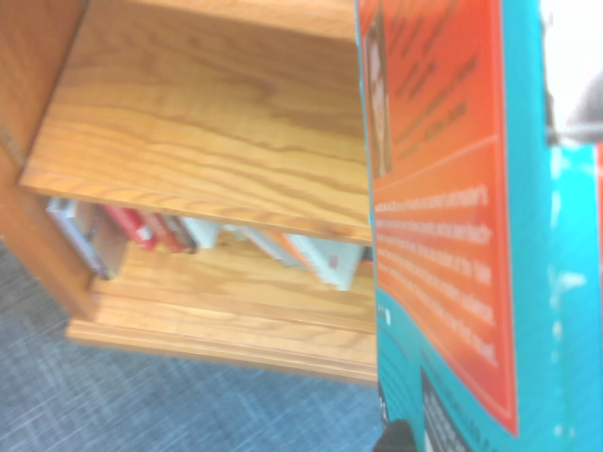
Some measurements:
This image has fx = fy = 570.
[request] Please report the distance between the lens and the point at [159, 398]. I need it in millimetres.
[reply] 938 mm
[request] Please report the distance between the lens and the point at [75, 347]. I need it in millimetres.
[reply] 957 mm
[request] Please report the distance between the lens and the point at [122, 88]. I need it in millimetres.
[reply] 678 mm
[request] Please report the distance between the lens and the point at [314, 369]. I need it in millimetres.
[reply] 925 mm
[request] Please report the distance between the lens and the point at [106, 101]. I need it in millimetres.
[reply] 668 mm
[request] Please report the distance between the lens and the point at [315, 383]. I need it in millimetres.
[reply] 972 mm
